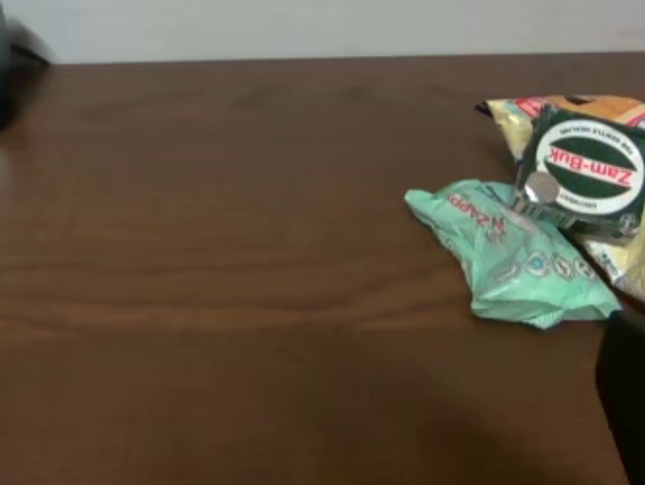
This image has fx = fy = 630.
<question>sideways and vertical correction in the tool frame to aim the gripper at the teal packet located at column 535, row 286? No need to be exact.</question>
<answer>Right by 5 inches, down by 5 inches</answer>
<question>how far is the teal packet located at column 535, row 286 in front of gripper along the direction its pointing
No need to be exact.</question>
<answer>7 inches</answer>
